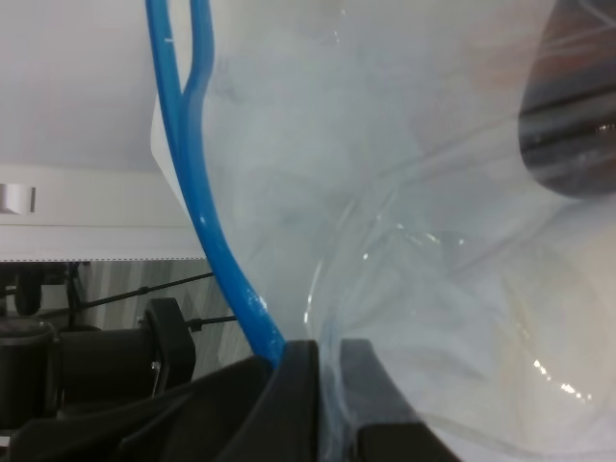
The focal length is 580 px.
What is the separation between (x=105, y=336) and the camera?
0.602 meters

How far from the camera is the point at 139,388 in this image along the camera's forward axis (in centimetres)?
58.9

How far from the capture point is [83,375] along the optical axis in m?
0.566

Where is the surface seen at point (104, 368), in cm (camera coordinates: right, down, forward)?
(-19.8, 13.2, 57.6)

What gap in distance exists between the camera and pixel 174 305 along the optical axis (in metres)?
0.644

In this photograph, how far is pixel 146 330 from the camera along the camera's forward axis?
62.3 centimetres

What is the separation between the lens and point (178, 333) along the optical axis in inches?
23.94

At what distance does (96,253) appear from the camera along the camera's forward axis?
5.105ft

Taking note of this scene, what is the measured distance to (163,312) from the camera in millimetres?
628

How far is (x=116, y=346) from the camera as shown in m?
0.593

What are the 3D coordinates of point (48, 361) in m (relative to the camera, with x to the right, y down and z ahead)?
(-0.244, 0.121, 0.556)
